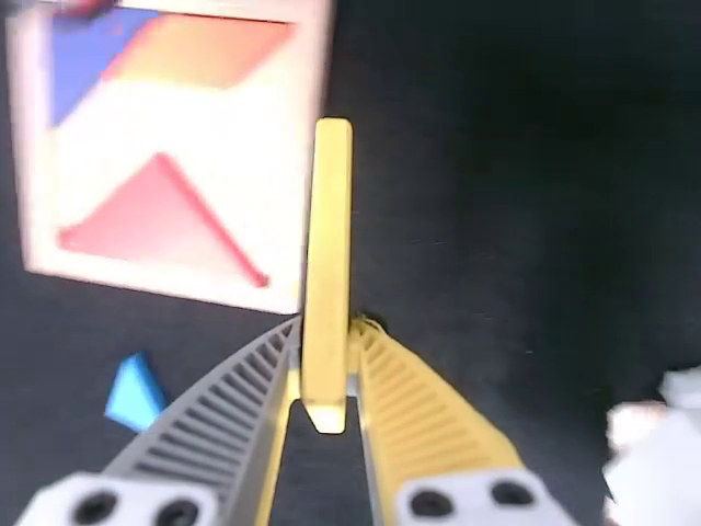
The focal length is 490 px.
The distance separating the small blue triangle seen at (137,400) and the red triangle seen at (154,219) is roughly 10 cm.
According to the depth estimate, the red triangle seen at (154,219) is 22 cm from the camera.
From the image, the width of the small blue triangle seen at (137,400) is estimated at 3 cm.
